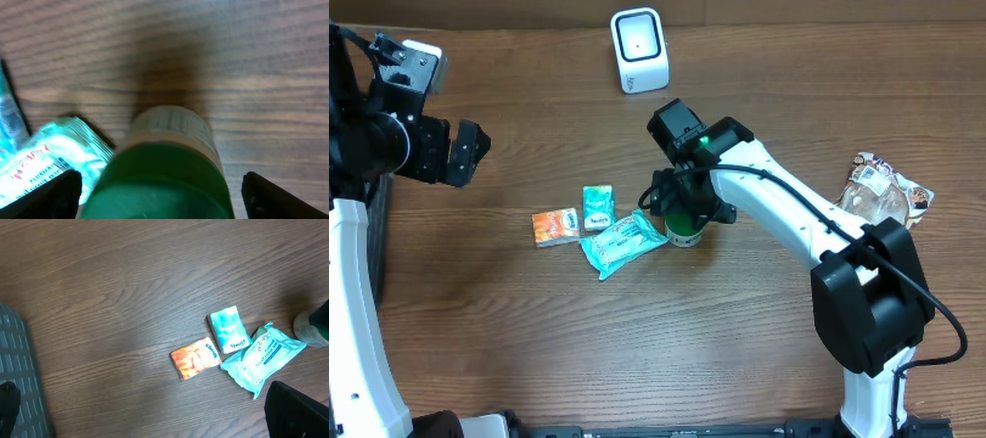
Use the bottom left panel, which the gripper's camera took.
Compared with the jaws, is the bottle at (314, 327) on the left or the right? Tell me briefly.
For the bottle at (314, 327), it's right.
what's the forward distance to the bottle at (314, 327) from the fingertips along the gripper's axis
Roughly is fine. Tell me briefly.
I'd say 226 mm.
